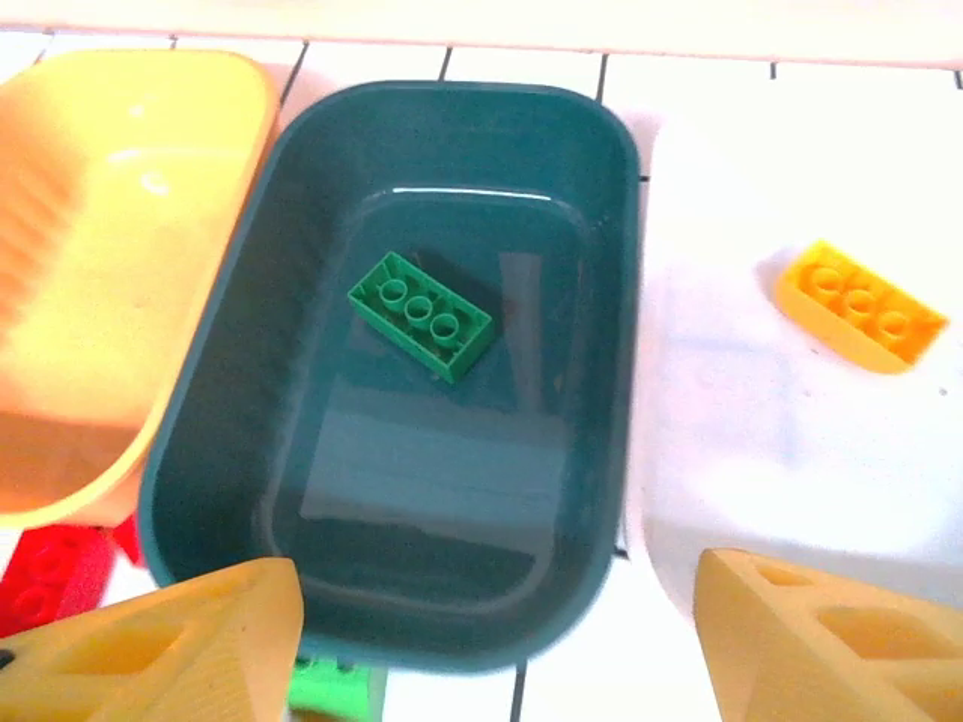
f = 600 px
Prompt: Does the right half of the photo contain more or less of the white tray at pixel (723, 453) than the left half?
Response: more

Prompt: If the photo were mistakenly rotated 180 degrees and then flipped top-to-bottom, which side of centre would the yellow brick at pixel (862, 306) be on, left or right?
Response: left

